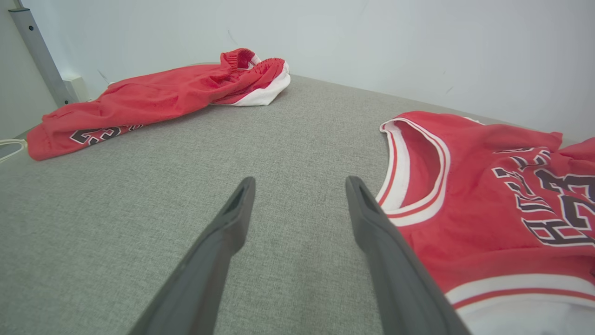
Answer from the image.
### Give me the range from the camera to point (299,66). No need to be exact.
60 cm

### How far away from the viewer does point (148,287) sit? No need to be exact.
15 cm

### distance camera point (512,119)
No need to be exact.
58 cm

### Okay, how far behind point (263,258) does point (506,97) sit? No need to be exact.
39 cm

